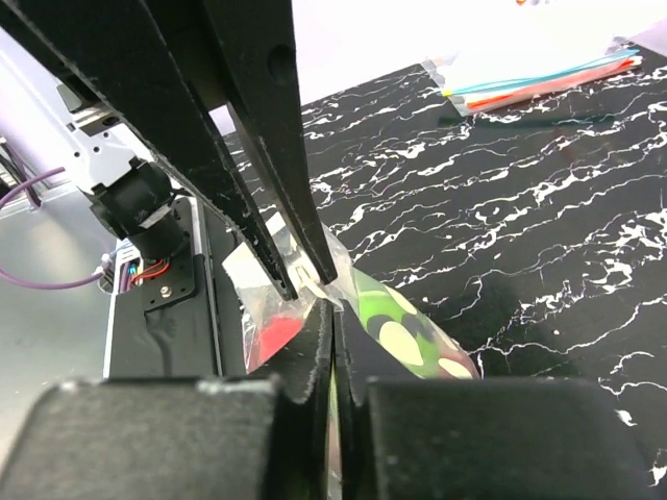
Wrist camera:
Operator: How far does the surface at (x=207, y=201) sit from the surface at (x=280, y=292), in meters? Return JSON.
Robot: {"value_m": 0.045}
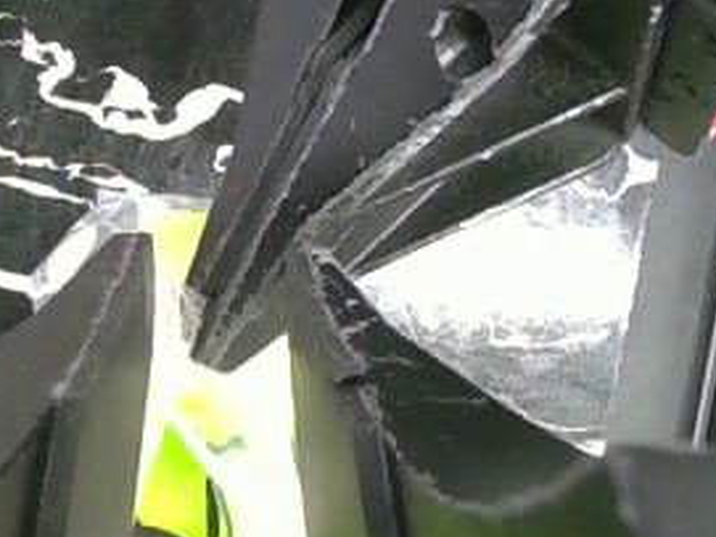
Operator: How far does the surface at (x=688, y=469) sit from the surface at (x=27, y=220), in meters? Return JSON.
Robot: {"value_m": 0.362}
